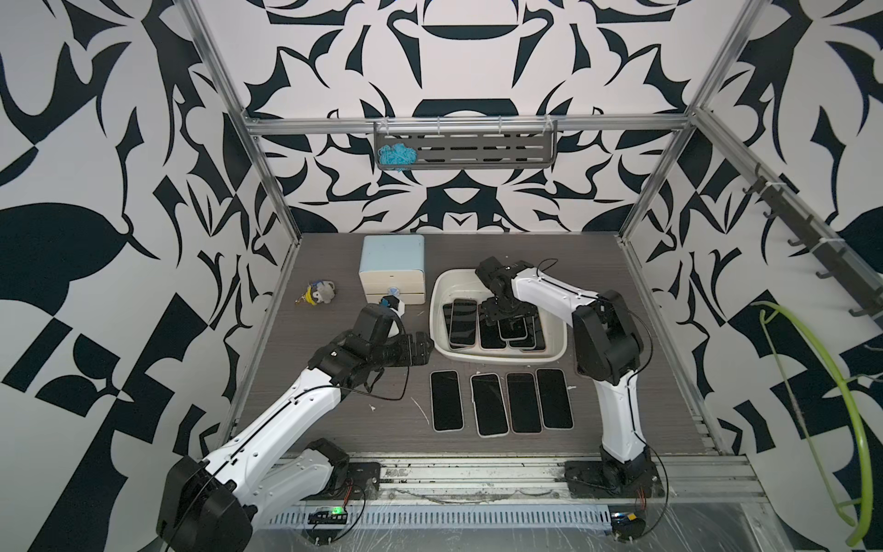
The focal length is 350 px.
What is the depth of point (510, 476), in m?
0.763
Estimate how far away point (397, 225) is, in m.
1.240
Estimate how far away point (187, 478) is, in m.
0.398
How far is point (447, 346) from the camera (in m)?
0.952
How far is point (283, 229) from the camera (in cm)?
120.8
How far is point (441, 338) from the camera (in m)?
0.968
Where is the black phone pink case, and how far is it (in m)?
(447, 409), 0.849 m
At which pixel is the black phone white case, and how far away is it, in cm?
(522, 387), 88.2 cm
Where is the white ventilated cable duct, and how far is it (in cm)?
(321, 519), 73.9 cm
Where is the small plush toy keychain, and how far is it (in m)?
(321, 292), 1.009 m
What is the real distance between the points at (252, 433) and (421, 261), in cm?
57.8
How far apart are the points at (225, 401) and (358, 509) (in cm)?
45.2
